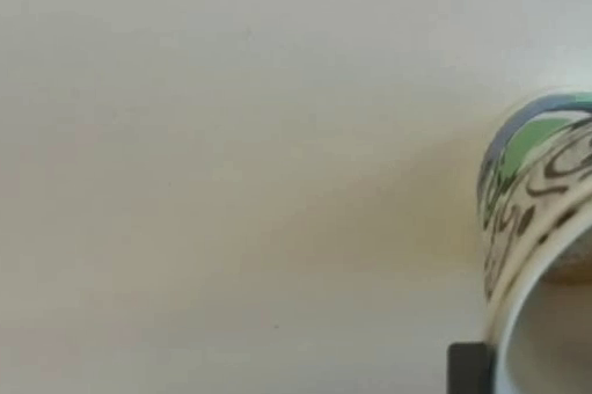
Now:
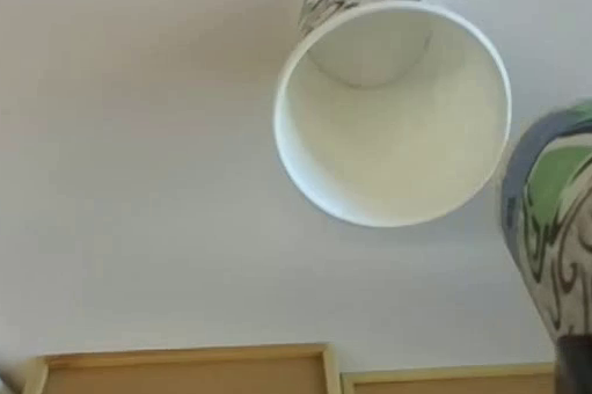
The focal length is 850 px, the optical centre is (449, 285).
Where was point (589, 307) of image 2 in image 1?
moved
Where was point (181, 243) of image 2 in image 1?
out of view
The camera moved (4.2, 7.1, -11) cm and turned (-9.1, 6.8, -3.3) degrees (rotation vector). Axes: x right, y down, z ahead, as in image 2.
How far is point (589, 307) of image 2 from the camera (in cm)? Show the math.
In image 1: it moved, so can't triangulate
Depth by eye ≈ 17.2 cm
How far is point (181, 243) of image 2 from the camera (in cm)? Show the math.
In image 1: out of view, so can't triangulate
Depth by eye ≈ 45.4 cm
